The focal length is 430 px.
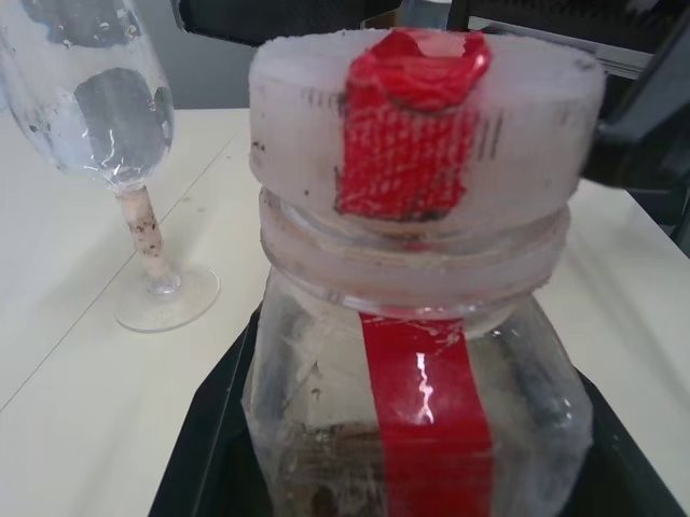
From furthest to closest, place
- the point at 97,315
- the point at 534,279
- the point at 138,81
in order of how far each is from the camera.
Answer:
the point at 97,315 → the point at 138,81 → the point at 534,279

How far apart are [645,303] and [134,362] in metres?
0.306

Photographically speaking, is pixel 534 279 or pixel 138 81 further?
pixel 138 81

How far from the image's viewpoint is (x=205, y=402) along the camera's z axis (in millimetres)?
66

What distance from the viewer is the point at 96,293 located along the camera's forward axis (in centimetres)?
29.8

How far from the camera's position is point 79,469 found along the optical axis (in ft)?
0.636

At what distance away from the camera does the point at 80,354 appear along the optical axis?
251 mm

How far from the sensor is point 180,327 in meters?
0.264

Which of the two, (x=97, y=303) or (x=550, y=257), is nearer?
(x=550, y=257)

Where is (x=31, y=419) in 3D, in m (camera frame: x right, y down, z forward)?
(-0.160, 0.082, 0.217)

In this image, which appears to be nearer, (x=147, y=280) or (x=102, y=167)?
(x=102, y=167)

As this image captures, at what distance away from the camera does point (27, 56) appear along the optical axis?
0.183 metres

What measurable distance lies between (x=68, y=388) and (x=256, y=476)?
0.737 ft

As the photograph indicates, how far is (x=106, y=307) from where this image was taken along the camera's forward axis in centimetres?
28.5

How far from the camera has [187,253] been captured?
1.084 ft

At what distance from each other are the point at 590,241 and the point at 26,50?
0.353 m

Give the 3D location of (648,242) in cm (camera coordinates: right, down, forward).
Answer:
(22.0, -1.2, 31.4)

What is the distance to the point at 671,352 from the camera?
23.1 cm

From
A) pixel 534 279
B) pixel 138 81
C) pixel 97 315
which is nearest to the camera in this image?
pixel 534 279

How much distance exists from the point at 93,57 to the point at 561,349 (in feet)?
0.702

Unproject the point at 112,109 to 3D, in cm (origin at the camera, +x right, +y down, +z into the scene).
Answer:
(-11.0, -7.0, 20.1)

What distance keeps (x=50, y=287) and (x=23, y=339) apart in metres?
0.054

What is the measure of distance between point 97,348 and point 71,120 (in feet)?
0.436
